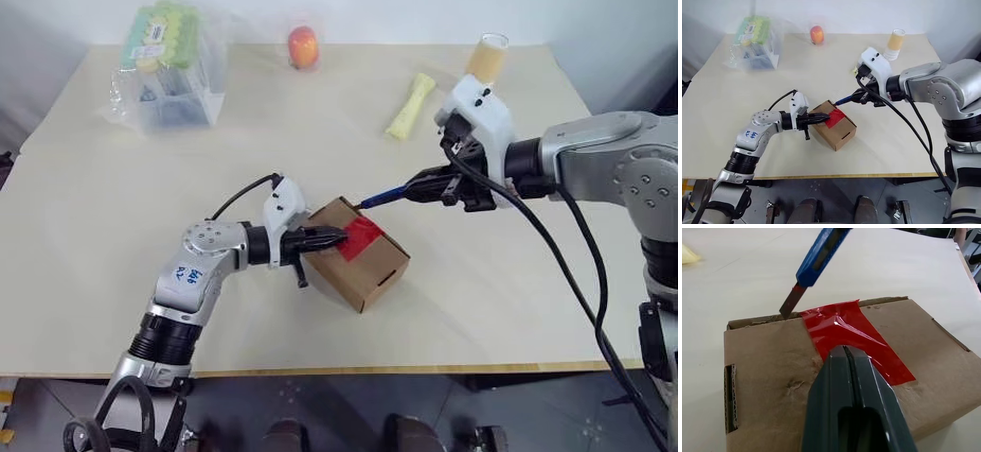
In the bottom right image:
Depth order question: does point [912, 409] come after the red tape at pixel [869, 345] going away from the camera? True or false?
false
Depth of point [760, 325] from the viewer? [m] Round it. Tell me briefly.
Roughly 0.13 metres from the viewpoint.
How far off is point [900, 320] from whoever took this picture? [m] Round it. Tell me briefly.
About 0.15 metres from the camera.
Which lies at a shorter distance from the camera: point [783, 316] or point [910, 385]? Tell me briefly.
Point [910, 385], I think.
Need depth of point [907, 389] from the camera. [m] Round it. Tell me briefly.
0.11 metres, roughly.
Guess how far point [787, 388] is from the lens. [m] Round it. Tell me briefly.
I'd say 0.10 metres.
